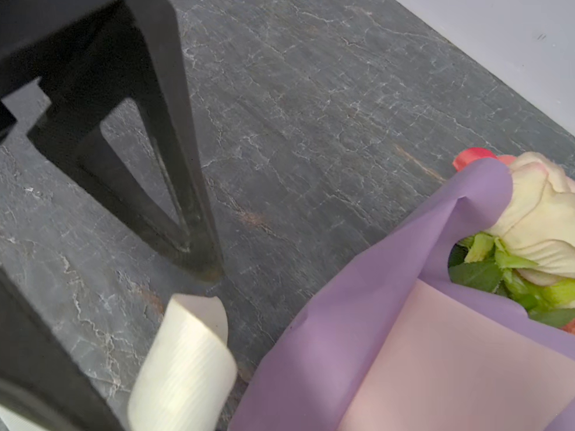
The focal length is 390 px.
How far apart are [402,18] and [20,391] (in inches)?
23.33

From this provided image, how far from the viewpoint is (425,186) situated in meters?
0.383

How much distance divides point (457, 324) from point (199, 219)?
0.135 metres

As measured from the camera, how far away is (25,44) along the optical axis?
0.217 ft

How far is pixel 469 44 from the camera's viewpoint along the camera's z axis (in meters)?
0.548

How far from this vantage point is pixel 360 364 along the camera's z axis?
0.197 meters

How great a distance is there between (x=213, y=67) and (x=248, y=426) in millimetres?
331

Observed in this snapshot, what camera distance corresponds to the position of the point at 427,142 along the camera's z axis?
0.420m

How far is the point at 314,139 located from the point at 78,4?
31.1 cm

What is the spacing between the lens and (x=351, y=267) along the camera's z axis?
0.779ft

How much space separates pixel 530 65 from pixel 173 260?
0.513 m

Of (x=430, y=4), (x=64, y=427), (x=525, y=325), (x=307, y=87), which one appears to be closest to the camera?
(x=64, y=427)

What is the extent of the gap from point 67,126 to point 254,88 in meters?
0.304

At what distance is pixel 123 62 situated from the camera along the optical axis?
10.0 cm

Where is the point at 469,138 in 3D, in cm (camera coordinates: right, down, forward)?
(16.7, -6.9, 43.9)

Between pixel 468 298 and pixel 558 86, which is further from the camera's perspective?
pixel 558 86

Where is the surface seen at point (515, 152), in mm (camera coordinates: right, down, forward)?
(209, -55, 444)

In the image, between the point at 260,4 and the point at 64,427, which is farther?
the point at 260,4

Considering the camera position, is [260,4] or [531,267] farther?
[260,4]

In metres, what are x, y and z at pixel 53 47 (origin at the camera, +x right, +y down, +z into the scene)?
(-0.051, -0.035, 0.078)

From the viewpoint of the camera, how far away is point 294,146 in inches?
14.53

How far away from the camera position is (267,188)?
0.332m

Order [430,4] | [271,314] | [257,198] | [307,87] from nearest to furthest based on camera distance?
[271,314] → [257,198] → [307,87] → [430,4]
